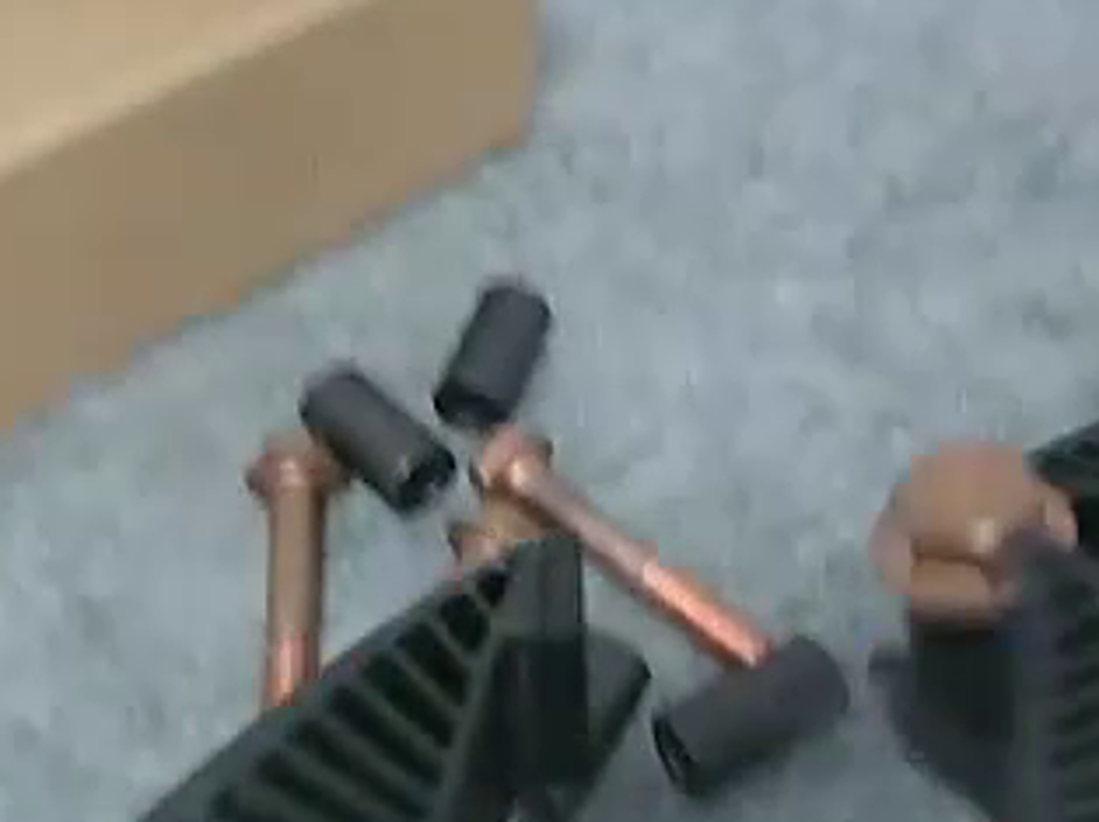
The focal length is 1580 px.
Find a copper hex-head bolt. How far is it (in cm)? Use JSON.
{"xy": [971, 491], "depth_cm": 16.2}
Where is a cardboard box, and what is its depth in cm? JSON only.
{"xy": [5, 33], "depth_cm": 45.1}
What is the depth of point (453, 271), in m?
0.392
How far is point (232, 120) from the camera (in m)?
0.339
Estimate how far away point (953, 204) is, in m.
0.416
